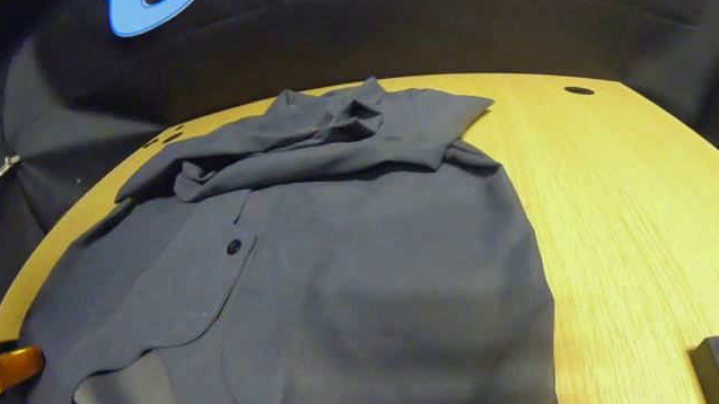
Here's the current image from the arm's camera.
Prompt: Tell me the distance from the viewpoint to the surface at 301,148.
Response: approx. 349 mm

Prompt: So how far away from us is the surface at 588,375 in this picture?
Response: approx. 126 mm

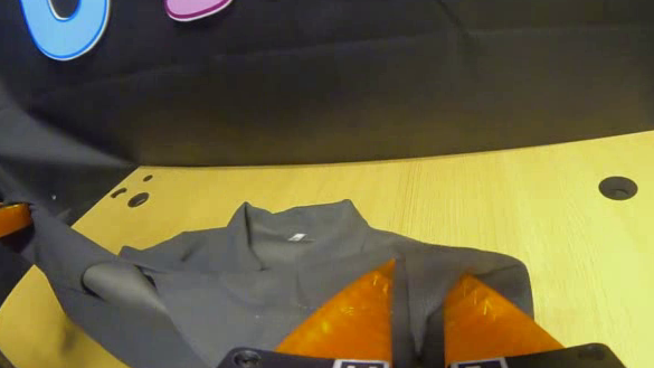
Prompt: Tell me the distance from the viewpoint to the surface at 164,269.
Response: approx. 475 mm

Prompt: So how far away from us is the surface at 220,58 in this picture?
Response: approx. 460 mm

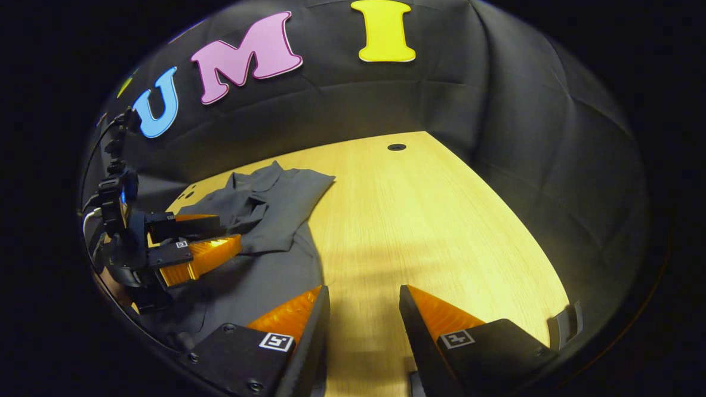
Prompt: Tell me the distance from the viewpoint to the surface at 343,334.
Response: approx. 156 mm

Prompt: So how far away from us is the surface at 353,168 in this picture?
Response: approx. 462 mm

